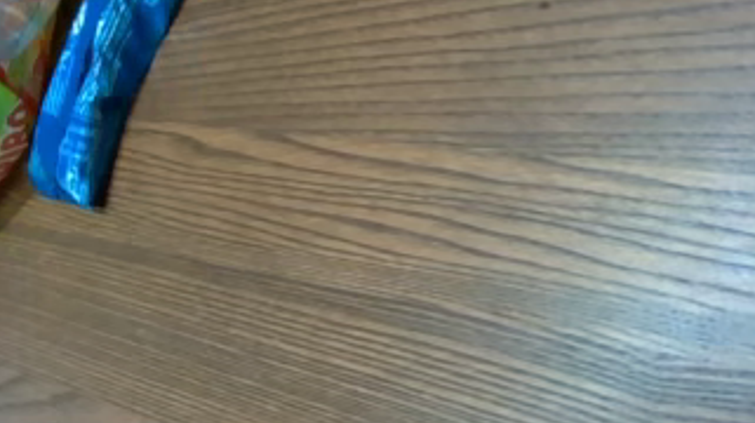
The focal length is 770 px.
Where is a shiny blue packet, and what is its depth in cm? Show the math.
Location: (130, 5)
Edges: (71, 30), (152, 62)
Span in the image = sqrt((152 - 71)**2 + (62 - 30)**2) = 87 px
True span ~ 4.7 cm
Depth = focal length * true span / span in the image = 770 * 4.7 / 87 = 41.6 cm
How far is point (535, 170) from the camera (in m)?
0.331
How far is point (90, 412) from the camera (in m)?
0.443
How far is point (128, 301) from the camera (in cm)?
43.9
